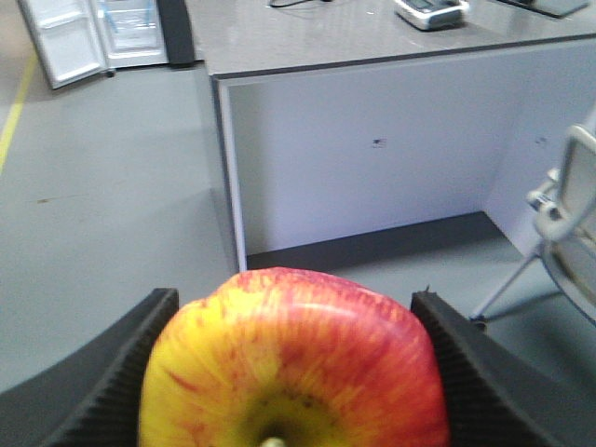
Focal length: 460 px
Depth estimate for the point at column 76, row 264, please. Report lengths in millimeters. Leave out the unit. 1755
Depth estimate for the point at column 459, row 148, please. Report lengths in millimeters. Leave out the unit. 1744
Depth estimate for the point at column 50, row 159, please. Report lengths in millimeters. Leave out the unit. 2254
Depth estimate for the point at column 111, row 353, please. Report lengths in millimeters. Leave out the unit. 88
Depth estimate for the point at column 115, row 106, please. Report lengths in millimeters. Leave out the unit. 2636
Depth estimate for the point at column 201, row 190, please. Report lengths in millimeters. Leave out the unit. 2091
